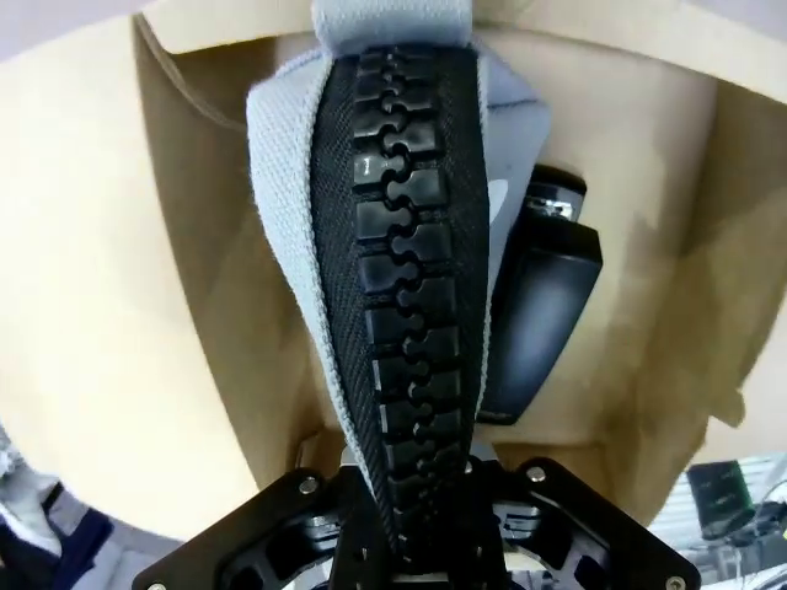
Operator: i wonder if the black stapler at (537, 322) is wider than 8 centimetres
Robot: no
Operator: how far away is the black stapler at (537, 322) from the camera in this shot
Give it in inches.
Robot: approx. 6.1 inches
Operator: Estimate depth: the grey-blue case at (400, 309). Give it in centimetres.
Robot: approx. 6.8 centimetres
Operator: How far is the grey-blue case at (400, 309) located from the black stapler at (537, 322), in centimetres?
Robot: approx. 10.1 centimetres
